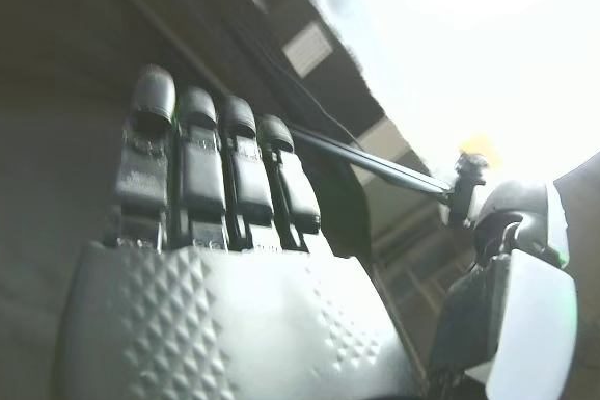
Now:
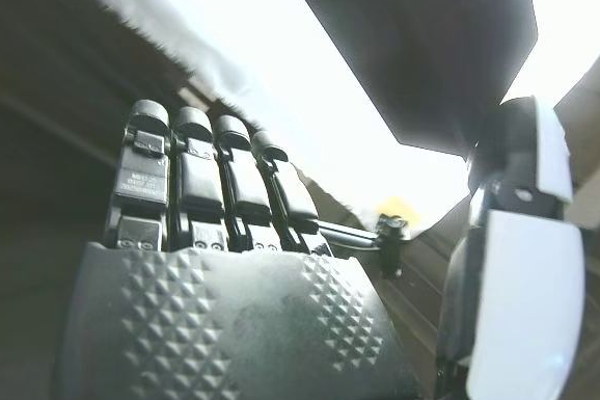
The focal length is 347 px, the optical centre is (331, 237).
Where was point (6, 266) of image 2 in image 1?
[97, 139]
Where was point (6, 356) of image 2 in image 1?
[80, 213]
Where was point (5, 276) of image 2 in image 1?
[94, 147]
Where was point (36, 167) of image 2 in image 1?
[139, 65]
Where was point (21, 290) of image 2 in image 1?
[104, 163]
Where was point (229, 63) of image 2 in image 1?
out of view
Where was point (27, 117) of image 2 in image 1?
[140, 16]
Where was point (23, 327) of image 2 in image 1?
[99, 194]
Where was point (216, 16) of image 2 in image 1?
out of view
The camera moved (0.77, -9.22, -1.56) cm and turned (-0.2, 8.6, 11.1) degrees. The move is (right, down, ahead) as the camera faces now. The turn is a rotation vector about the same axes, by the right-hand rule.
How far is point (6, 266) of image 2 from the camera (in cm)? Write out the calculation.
Match in image 1: (97, 139)
Lens distortion: too large to triangulate
Estimated depth ≈ 38.4 cm
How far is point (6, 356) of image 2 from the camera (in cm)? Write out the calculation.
Match in image 1: (80, 213)
Lens distortion: too large to triangulate
Estimated depth ≈ 34.2 cm
